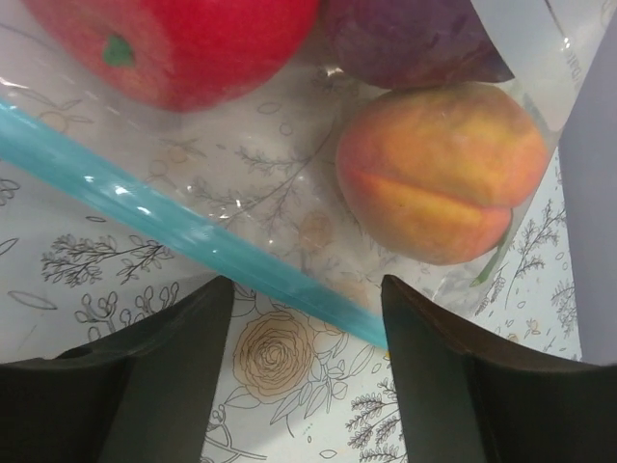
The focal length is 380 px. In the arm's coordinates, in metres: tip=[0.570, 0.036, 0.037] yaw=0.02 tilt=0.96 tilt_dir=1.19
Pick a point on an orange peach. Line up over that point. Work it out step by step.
Orange peach: at (443, 169)
Spot straight below the gripper: (305, 284)
Error right in the image ≈ 0.029 m
Error up in the image ≈ 0.041 m
Image right, in the arm's axes = (cos(yaw), sin(yaw)) = (cos(0.02), sin(0.02)) = (1.000, 0.020)
Image up, in the arm's axes = (-sin(yaw), cos(yaw)) = (-0.020, 1.000)
Move = error right × image right + error up × image up = 0.029 × (1.000, 0.020) + 0.041 × (-0.020, 1.000) = (0.028, 0.042) m
Target = tip + move = (0.570, 0.036) + (0.028, 0.042) = (0.598, 0.078) m
Distance to move = √(0.028² + 0.042²) = 0.050 m
Lined up before moving (within 0.02 m)? 0.050 ≥ 0.02, so no
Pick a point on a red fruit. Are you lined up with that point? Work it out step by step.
Red fruit: at (178, 39)
Spot straight below the gripper: (305, 284)
Error right in the image ≈ -0.055 m
Error up in the image ≈ 0.064 m
Image right, in the arm's axes = (cos(yaw), sin(yaw)) = (cos(0.02), sin(0.02)) = (1.000, 0.020)
Image up, in the arm's axes = (-sin(yaw), cos(yaw)) = (-0.020, 1.000)
Move = error right × image right + error up × image up = -0.055 × (1.000, 0.020) + 0.064 × (-0.020, 1.000) = (-0.056, 0.063) m
Target = tip + move = (0.570, 0.036) + (-0.056, 0.063) = (0.514, 0.099) m
Distance to move = √((-0.056)² + 0.063²) = 0.084 m
Lined up (within 0.02 m)? 0.084 ≥ 0.02, so no
